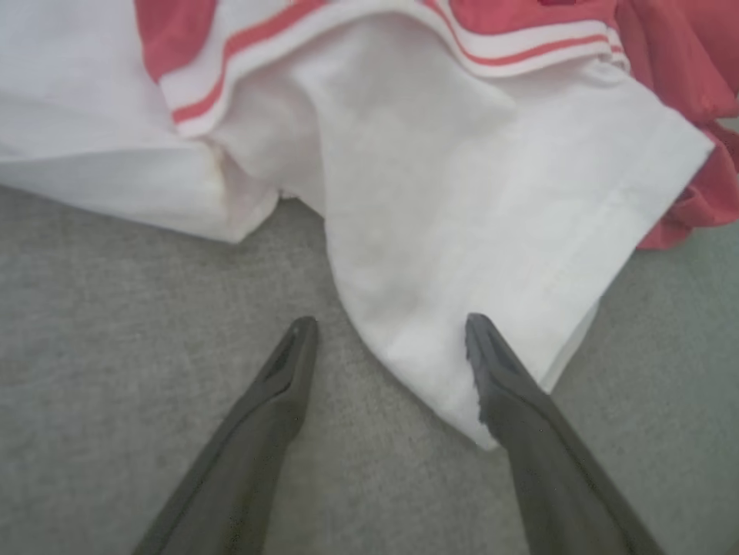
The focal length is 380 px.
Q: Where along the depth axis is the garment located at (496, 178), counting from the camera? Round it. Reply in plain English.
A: The depth of the garment located at (496, 178) is 0.12 meters.
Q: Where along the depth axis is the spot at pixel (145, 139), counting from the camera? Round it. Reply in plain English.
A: The depth of the spot at pixel (145, 139) is 0.09 meters.
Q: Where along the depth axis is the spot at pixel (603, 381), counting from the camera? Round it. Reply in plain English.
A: The depth of the spot at pixel (603, 381) is 0.13 meters.
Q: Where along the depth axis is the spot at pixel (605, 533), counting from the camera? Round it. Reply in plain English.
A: The depth of the spot at pixel (605, 533) is 0.05 meters.
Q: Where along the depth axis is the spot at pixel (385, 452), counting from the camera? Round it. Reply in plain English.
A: The depth of the spot at pixel (385, 452) is 0.09 meters.
